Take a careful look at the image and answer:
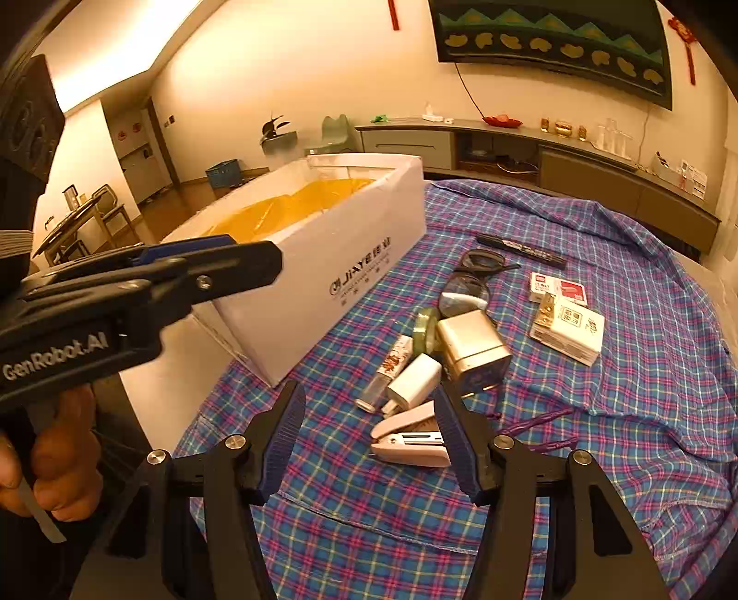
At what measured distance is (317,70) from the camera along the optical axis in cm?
161.4

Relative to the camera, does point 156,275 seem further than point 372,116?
No

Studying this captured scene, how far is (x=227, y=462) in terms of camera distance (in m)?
0.063

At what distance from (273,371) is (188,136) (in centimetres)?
465.5

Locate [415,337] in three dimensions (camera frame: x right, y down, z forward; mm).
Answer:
(38, 20, 227)

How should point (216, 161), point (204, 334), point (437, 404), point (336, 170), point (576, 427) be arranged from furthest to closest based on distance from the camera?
point (216, 161)
point (336, 170)
point (204, 334)
point (576, 427)
point (437, 404)

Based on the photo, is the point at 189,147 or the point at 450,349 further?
the point at 189,147

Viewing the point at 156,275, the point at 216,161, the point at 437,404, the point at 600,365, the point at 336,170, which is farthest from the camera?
the point at 216,161

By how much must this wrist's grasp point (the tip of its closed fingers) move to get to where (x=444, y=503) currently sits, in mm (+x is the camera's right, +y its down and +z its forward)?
(49, 89, 23)

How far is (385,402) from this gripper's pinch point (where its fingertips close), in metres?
0.109

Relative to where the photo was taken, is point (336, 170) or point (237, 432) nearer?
point (237, 432)

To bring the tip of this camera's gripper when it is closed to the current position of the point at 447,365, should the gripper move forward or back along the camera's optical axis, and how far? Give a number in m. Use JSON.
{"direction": "forward", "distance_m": 0.083}

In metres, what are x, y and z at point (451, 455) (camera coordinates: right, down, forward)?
(0.028, 0.048, 0.086)

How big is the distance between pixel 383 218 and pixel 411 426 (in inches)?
8.38

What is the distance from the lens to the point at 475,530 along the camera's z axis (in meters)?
0.131

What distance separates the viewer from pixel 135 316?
48mm

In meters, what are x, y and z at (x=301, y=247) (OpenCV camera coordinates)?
(-0.054, -0.053, 0.221)

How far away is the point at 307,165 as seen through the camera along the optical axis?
0.442 m

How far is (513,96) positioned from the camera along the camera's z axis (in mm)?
1139

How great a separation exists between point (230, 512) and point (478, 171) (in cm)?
169.1

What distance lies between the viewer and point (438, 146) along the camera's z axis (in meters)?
1.370

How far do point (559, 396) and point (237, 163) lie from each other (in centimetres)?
363.8

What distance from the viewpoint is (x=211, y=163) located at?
3127 millimetres

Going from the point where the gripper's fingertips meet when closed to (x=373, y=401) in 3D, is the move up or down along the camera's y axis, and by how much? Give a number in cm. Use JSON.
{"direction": "down", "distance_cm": 3.6}

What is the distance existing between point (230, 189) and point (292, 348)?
3102 millimetres

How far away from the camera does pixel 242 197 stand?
0.372 metres

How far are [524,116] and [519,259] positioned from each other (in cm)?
156.2
